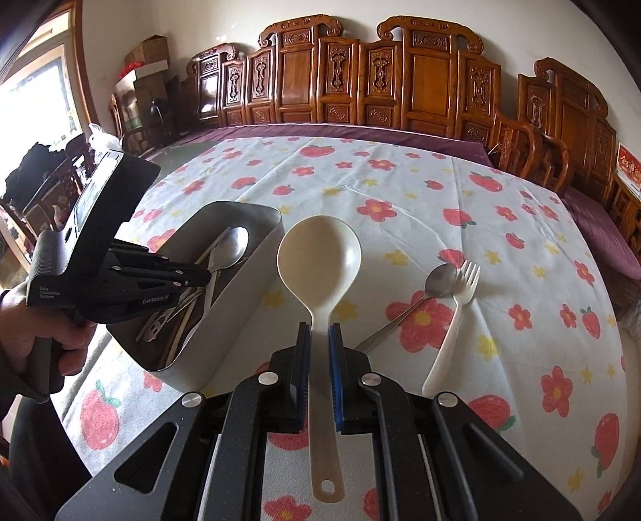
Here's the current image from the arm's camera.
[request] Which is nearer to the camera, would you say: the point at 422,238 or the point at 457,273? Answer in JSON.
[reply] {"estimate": "point at 457,273"}
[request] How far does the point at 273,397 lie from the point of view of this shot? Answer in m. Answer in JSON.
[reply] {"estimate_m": 0.073}
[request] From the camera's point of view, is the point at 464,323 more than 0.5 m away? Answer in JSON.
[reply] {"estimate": false}
